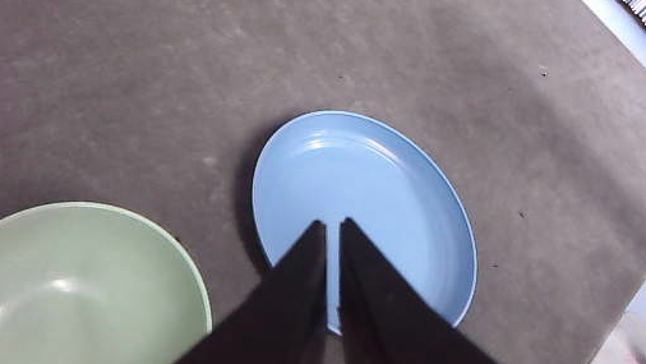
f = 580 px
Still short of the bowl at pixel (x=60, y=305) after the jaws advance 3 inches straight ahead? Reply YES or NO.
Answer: YES
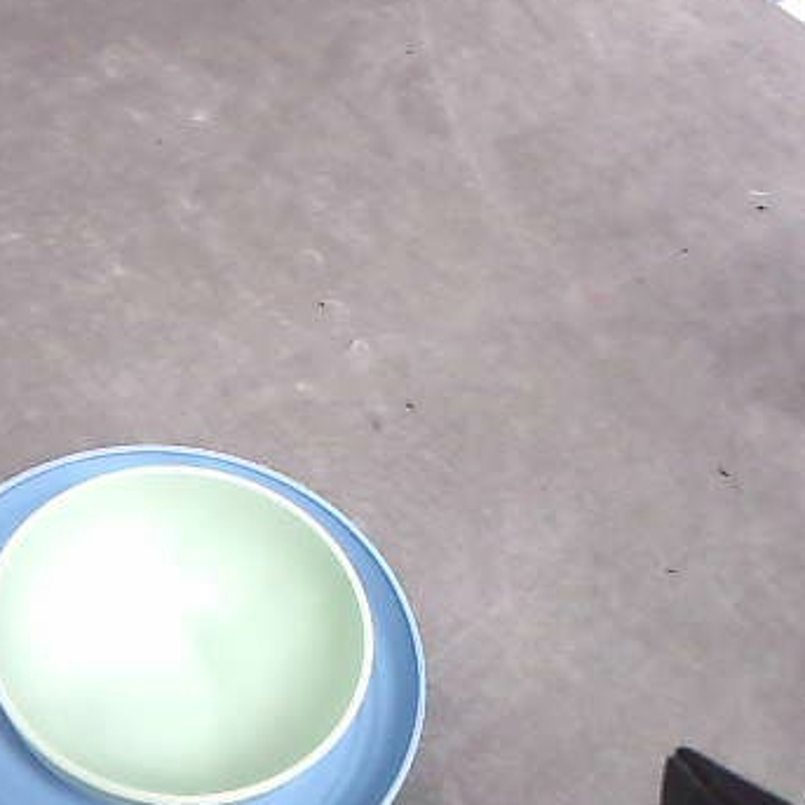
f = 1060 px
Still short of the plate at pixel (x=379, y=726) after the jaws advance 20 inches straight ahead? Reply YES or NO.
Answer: NO
